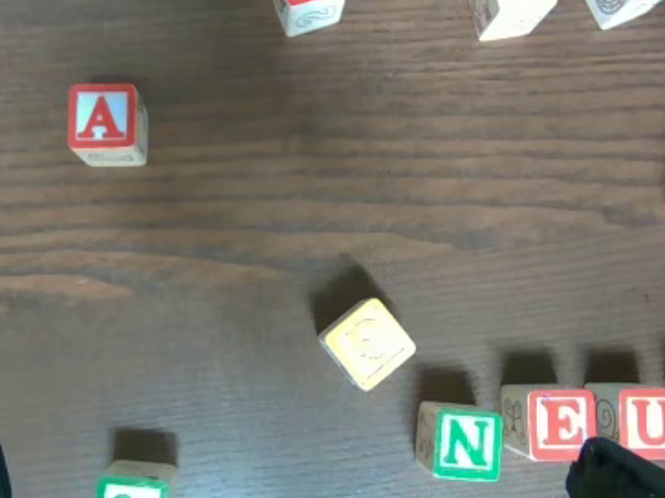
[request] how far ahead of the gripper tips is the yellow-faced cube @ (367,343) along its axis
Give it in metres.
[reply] Roughly 0.148 m.
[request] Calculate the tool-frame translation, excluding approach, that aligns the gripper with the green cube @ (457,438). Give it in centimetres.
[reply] 7.5 cm to the right, 11.0 cm down.
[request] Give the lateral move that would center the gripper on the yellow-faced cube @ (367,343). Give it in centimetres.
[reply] 3.6 cm to the right.
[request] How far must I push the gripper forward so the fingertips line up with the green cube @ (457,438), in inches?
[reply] Roughly 5.0 in.
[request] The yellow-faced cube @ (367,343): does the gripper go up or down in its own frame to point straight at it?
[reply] Down.
